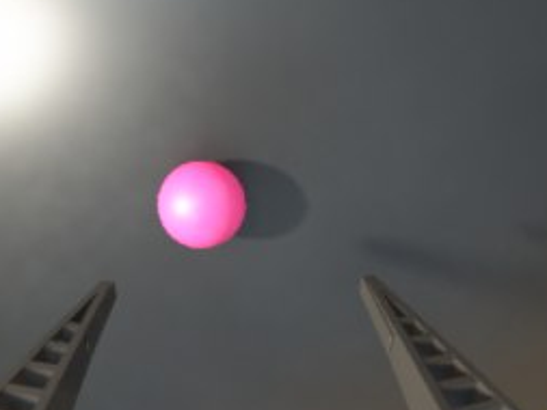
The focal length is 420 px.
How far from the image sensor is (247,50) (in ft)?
0.614

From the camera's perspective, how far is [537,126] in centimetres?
21.6

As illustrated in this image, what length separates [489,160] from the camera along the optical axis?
22.0 centimetres

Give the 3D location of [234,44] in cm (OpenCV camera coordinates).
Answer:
(-1.7, -7.4, 18.5)

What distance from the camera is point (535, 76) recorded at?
205mm

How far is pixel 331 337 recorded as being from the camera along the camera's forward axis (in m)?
0.254

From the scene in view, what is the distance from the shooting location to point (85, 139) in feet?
0.639

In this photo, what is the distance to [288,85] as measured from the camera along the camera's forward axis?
195mm

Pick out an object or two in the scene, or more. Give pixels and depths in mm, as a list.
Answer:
- ball [202, 203]: 173 mm

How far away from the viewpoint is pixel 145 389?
0.852ft

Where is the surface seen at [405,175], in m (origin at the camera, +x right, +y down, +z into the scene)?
(0.070, -0.014, 0.218)
